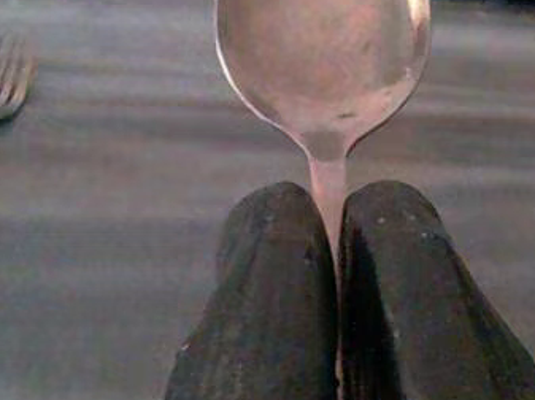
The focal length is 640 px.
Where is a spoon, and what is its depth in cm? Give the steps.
Location: (323, 7)
Edges: (218, 43), (429, 43)
Apparent span = 429 - 218 = 211 px
True span ≈ 4.2 cm
Distance from the camera = focal length × true span / apparent span = 640 × 4.2 / 211 = 12.7 cm
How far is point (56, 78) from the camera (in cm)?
28.3
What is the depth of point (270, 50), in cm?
12.4
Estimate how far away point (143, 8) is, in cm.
38.0
